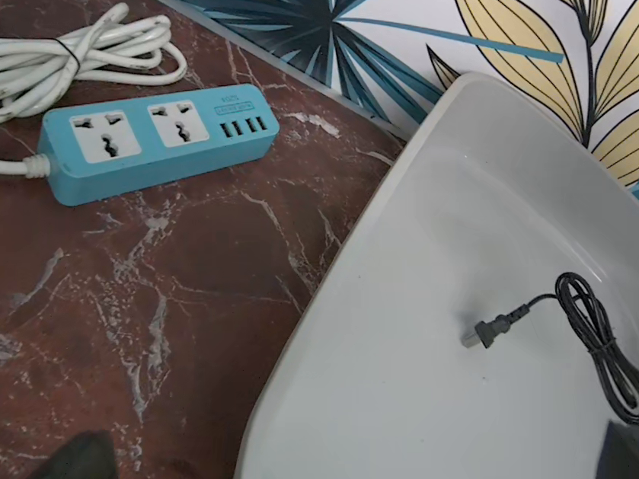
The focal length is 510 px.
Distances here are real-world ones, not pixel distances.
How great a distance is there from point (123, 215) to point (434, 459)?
0.26 meters

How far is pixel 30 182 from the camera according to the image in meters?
0.33

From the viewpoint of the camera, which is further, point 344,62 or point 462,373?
point 344,62

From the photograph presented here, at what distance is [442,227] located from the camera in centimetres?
47.5

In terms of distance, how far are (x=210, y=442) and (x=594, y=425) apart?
33.2 cm

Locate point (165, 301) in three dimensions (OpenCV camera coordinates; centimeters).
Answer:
(-9.4, 3.4, 33.6)

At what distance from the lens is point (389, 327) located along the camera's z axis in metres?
0.40

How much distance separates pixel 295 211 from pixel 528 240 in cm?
26.2

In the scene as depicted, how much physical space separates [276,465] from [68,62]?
0.27 m

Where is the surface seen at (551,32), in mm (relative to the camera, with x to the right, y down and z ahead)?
(215, -179, 439)

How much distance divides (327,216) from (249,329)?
0.12 m

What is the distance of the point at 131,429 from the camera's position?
11.78 inches

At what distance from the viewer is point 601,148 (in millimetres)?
531

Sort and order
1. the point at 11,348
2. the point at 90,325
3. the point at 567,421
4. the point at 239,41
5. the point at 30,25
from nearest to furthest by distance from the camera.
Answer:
the point at 11,348 < the point at 90,325 < the point at 30,25 < the point at 567,421 < the point at 239,41

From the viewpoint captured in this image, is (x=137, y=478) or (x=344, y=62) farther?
(x=344, y=62)

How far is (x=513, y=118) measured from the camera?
498 mm

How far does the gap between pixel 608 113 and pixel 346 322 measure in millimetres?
345

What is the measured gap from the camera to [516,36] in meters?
0.45

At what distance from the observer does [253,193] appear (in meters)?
0.40

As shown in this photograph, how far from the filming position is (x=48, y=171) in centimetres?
32.1

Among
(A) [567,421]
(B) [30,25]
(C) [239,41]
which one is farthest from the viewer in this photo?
(C) [239,41]

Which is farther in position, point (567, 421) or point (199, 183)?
point (567, 421)

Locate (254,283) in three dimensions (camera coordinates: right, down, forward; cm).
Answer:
(-4.4, 2.7, 36.8)
